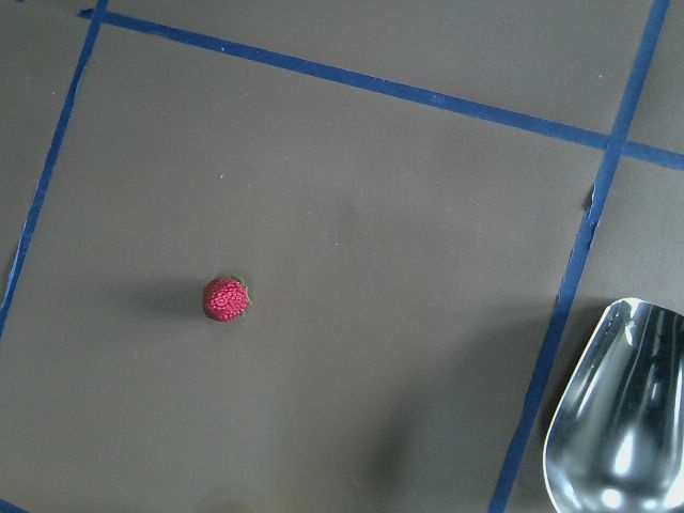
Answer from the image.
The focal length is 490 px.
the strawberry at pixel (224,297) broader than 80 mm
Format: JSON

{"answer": false}

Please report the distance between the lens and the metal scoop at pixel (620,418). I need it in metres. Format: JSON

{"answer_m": 0.302}

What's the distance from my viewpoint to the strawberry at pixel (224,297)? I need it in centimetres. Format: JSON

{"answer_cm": 34.3}

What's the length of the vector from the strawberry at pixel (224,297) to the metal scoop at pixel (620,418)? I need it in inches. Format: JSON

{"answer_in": 10.4}

